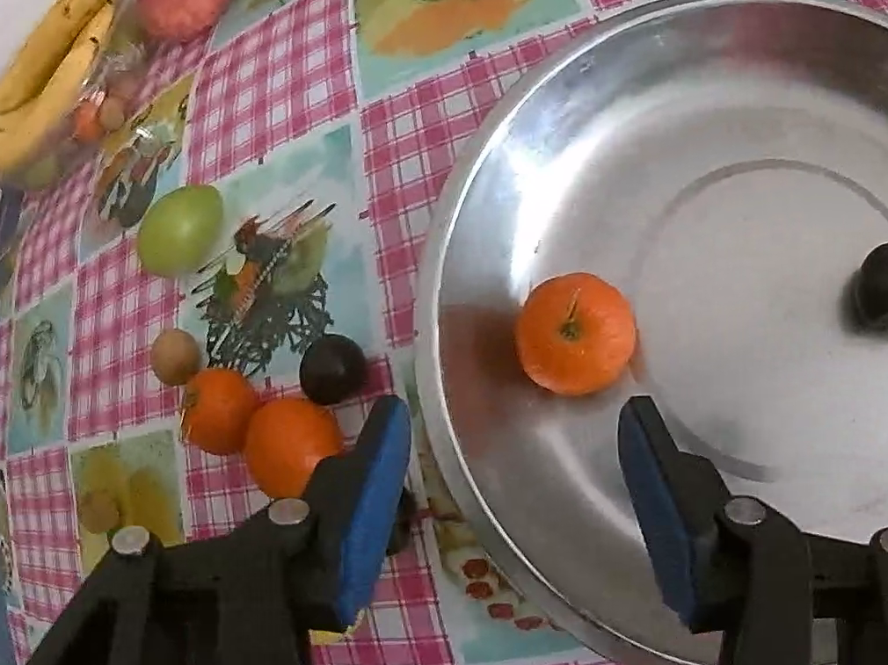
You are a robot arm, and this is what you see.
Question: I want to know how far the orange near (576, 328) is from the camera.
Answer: 155 millimetres

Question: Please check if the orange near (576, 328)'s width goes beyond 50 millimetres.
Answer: No

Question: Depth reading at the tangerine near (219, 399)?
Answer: 187 millimetres

